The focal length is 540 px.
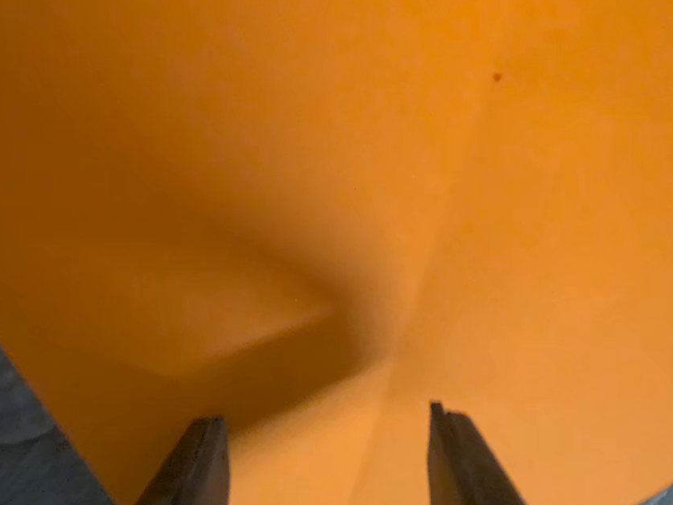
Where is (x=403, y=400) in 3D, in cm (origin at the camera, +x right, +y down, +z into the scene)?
(1.4, 2.8, 11.9)

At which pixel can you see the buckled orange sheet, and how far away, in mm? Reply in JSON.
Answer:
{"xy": [372, 100], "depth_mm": 90}

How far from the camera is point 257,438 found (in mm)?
106

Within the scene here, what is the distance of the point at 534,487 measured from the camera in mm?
147

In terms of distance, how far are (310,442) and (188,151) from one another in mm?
60

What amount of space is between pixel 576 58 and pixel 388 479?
9.1 centimetres

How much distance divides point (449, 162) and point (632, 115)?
1.81 inches

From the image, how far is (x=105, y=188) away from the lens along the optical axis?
7.8 cm

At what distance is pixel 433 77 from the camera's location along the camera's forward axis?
93 millimetres

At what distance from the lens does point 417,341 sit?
11.5cm

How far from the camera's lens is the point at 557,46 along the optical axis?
10.1cm

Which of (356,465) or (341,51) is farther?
(356,465)

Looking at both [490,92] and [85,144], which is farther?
[490,92]

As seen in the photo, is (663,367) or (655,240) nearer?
(655,240)

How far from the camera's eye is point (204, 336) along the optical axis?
0.309 ft

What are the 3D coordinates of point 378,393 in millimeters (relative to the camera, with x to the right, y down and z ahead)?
(8, 26, 116)

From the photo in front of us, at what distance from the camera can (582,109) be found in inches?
4.28

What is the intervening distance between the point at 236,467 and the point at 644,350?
108 mm
